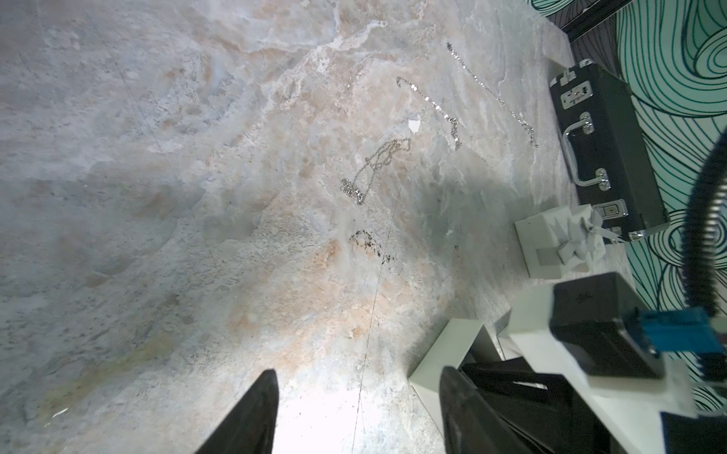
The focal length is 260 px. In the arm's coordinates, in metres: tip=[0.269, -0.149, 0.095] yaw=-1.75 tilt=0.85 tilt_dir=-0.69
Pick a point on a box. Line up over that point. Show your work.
Box: pixel (445, 353)
Going straight down, the gripper lands at: (293, 342)
Gap right in the picture ≈ 0.127 m
Gap up in the picture ≈ -0.015 m
Picture right, in the arm's axes = (cos(yaw), sin(yaw)) = (cos(-1.75), sin(-1.75)) = (-0.178, -0.984)
Picture up, in the arm's axes = (-sin(yaw), cos(yaw)) = (0.984, -0.178)
Move = gap right × picture right + gap up × picture up = 0.127 × (-0.178, -0.984) + (-0.015) × (0.984, -0.178) = (-0.037, -0.122) m
Target = tip + move = (0.269, -0.149) + (-0.037, -0.122) = (0.232, -0.271) m
Length of the move = √((-0.037)² + (-0.122)²) = 0.127 m
Already lined up (within 0.02 m)? 0.127 ≥ 0.02, so no
